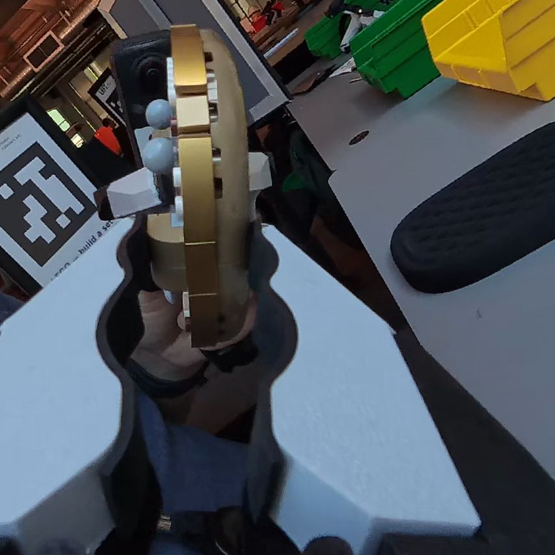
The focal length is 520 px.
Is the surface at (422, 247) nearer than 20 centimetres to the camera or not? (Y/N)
N.
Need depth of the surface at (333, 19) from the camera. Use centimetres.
156.8 centimetres.
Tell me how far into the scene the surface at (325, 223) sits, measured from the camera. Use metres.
1.967 metres.
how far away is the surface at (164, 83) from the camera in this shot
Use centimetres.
29.7 centimetres.
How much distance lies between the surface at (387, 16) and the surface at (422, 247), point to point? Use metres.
0.705 metres.
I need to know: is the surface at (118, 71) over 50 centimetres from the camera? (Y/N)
N.
